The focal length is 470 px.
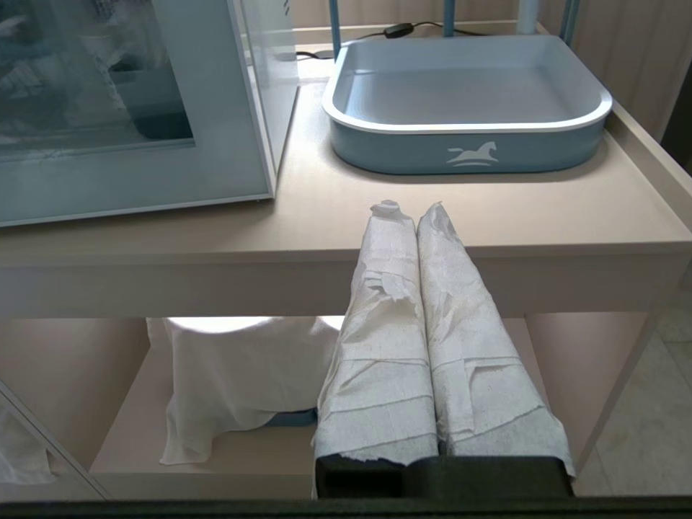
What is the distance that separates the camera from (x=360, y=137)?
532 millimetres

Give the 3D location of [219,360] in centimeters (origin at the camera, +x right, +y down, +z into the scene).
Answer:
(-19.9, 15.9, 75.1)

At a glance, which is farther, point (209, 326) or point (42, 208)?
point (209, 326)

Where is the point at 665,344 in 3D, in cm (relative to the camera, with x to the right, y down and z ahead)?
(96.6, 25.6, 135.3)

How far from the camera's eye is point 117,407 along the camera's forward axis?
0.92 m

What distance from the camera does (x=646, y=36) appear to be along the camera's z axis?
3.068 ft

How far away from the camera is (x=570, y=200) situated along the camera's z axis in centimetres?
48.1

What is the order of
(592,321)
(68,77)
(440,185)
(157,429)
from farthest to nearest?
(157,429)
(592,321)
(440,185)
(68,77)

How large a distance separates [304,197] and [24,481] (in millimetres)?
759

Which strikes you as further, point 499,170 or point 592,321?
point 592,321

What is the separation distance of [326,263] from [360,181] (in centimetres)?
12.7

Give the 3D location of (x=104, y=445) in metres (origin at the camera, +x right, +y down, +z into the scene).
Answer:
(-0.434, 0.336, 0.866)

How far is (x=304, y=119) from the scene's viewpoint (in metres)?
0.67

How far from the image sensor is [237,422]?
824mm

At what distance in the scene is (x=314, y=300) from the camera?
0.50 meters

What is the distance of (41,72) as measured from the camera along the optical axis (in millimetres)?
426

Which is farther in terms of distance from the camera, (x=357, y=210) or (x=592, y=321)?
(x=592, y=321)

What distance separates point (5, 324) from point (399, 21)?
89.4cm

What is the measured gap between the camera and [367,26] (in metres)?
0.98

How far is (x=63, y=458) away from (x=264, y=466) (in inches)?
12.94

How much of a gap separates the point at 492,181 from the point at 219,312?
0.34 m

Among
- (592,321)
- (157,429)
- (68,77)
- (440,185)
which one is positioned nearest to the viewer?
(68,77)

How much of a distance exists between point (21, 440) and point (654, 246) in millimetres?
997
